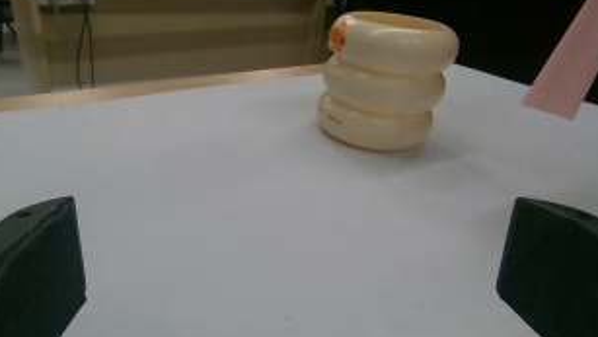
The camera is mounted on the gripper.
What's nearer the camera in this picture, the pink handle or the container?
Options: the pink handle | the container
the pink handle
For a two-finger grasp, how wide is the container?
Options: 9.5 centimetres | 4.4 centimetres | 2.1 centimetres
9.5 centimetres
